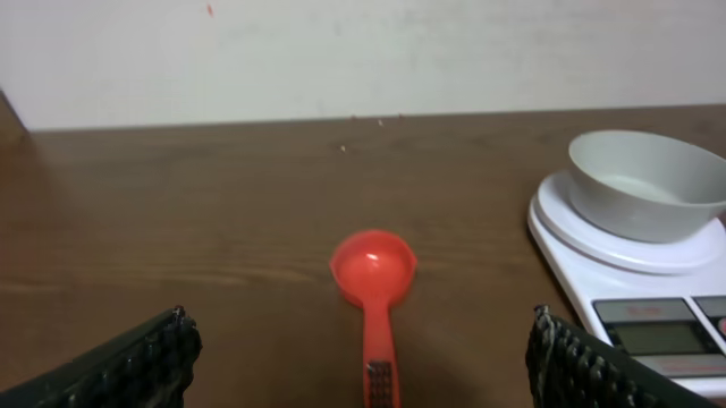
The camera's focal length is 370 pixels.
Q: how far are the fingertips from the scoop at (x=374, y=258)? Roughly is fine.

I'd put it at 21 cm.

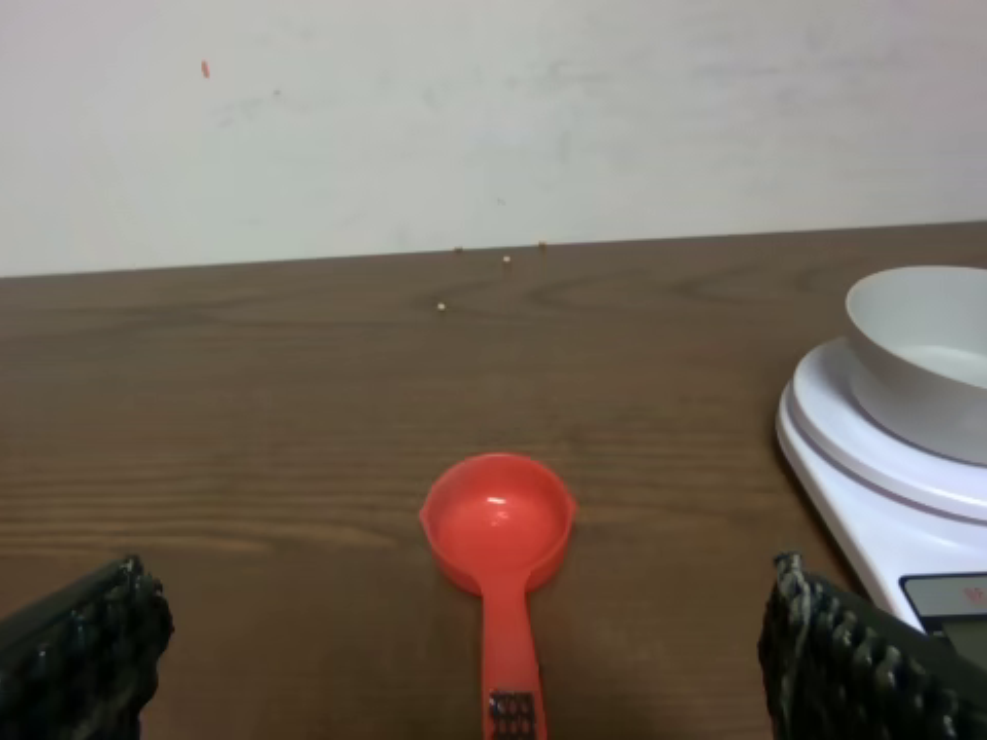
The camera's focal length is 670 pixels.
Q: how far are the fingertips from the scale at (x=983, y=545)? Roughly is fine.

I'd put it at 27 cm.

